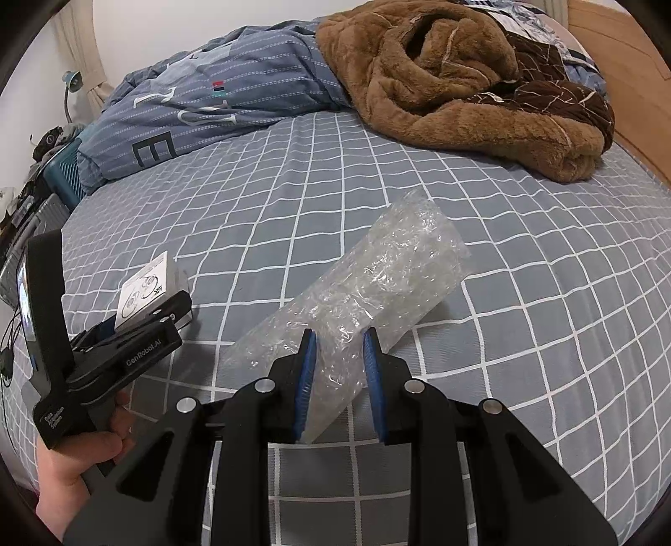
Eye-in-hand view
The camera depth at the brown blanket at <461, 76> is 32.2 centimetres.
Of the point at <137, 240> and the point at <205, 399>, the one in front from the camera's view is the point at <205, 399>.
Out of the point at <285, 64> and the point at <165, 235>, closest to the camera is the point at <165, 235>.
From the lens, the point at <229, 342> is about 18.3 centimetres away.
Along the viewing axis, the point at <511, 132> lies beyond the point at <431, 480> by 22.0 centimetres.
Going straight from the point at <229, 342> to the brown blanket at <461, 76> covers 52.2 centimetres.
